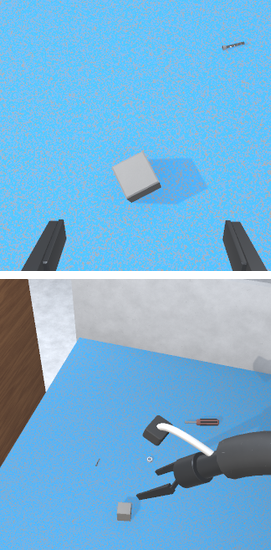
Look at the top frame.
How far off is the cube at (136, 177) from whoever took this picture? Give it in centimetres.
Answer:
25.3 cm
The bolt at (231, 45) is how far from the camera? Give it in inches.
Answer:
12.3 in
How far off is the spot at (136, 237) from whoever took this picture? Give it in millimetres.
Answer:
267 mm
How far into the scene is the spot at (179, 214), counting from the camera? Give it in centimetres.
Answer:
26.8 cm
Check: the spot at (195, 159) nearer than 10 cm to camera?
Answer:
No
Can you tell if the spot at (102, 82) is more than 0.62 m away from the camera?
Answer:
No
